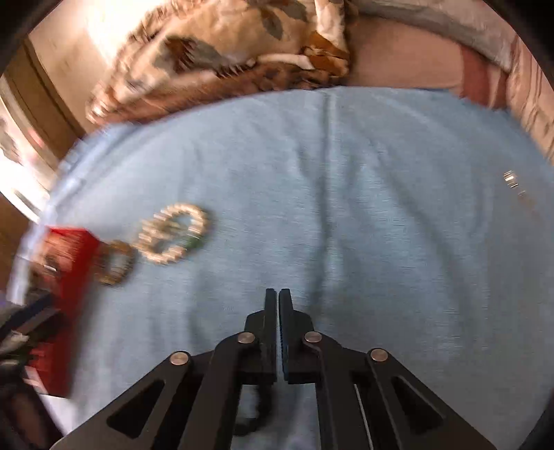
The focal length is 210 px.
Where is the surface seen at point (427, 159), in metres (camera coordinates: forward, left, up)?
(0.165, -0.158, 0.081)

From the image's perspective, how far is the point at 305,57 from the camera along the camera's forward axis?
26.4cm

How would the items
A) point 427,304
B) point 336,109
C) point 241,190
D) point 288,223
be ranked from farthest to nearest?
1. point 336,109
2. point 241,190
3. point 288,223
4. point 427,304

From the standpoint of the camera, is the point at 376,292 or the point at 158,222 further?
the point at 158,222

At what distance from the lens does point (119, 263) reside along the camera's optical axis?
0.622ft

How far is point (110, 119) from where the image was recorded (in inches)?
17.21

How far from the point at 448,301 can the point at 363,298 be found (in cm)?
6.4

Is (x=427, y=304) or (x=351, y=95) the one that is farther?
(x=351, y=95)

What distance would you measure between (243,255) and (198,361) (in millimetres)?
101

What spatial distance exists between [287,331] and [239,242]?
0.098 meters

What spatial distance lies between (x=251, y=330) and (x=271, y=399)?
61 millimetres

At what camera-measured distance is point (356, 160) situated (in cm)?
18.4

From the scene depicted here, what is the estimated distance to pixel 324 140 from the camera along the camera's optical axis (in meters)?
0.208

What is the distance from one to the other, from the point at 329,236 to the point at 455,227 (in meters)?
0.110

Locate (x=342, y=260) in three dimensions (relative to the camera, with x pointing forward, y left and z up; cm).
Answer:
(14.2, -4.8, -1.5)

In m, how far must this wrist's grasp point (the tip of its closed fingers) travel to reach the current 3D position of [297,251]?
0.040

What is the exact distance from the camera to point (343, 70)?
10.59 inches

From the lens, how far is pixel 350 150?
0.192 metres

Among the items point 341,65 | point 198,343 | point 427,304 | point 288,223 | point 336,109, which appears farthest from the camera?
point 341,65

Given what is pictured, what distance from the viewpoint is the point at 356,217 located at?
15.5 cm

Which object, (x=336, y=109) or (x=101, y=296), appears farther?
(x=336, y=109)

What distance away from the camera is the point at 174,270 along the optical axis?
0.556ft

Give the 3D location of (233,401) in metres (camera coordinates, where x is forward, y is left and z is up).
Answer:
(0.050, 0.012, -0.050)

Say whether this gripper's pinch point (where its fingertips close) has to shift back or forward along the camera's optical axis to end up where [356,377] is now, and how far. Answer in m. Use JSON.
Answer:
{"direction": "back", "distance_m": 0.067}

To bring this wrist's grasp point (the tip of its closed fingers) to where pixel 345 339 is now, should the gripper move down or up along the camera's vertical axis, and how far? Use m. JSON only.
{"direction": "down", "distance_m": 0.025}

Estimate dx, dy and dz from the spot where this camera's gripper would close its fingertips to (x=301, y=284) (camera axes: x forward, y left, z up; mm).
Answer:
(11, -18, 6)

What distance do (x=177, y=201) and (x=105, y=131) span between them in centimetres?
52.7
